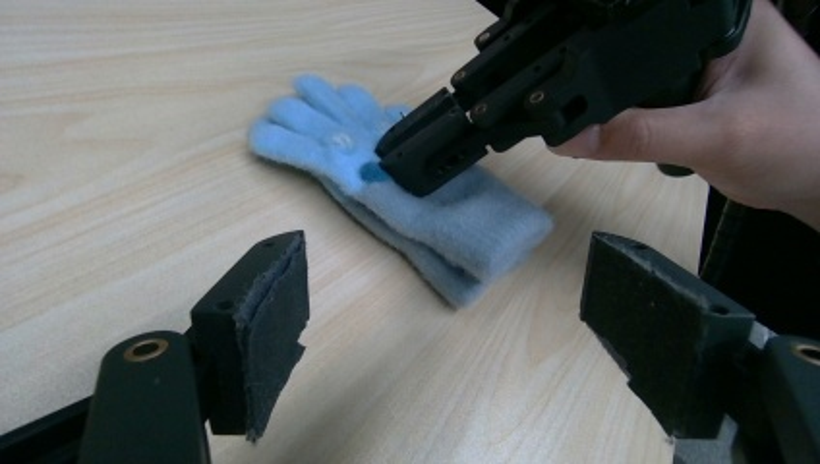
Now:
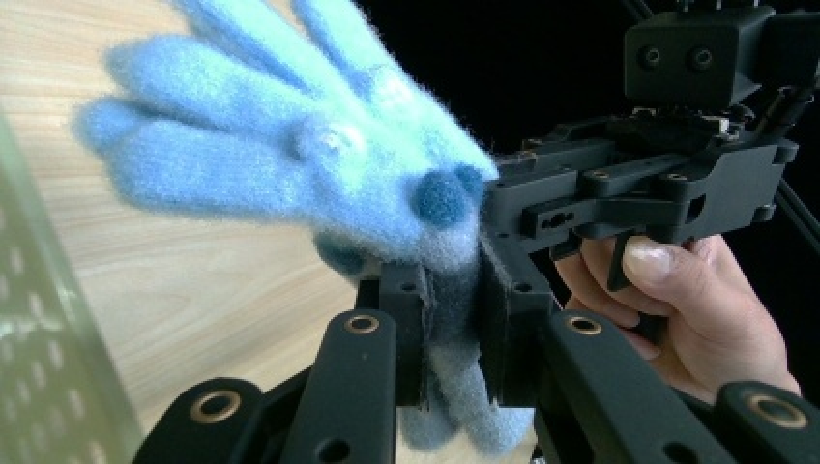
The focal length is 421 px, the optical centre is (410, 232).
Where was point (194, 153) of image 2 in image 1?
moved
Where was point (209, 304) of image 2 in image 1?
[62, 185]
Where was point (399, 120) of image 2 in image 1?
moved
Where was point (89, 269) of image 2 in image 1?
out of view
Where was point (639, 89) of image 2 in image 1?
moved
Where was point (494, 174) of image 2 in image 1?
moved
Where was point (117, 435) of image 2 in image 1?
out of view
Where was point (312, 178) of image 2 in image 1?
moved
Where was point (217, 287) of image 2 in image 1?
[79, 161]
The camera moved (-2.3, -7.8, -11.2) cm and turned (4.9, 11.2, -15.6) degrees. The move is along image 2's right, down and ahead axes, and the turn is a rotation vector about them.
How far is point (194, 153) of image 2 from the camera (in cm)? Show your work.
Same point in image 1: it moved, so can't triangulate
Depth ≈ 7.7 cm
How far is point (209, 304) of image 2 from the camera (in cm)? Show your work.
Same point in image 1: (62, 185)
Lens distortion: small
With the camera's turn undone = (62, 185) rotated by (-4.9, -11.2, 15.6) degrees = (-68, 93)
Disparity in x = -68 - 209 = -277 px
Pixels from centre = -68 - 410 = -478 px
Depth = (focal length × move right - pixels from centre × move ahead) / disparity = (421 × (-2.3) - (-478) × (-11.2)) / (-277) = (-968.3 - 5353.6) / (-277) = -6321.9 / (-277) = 22.8 cm
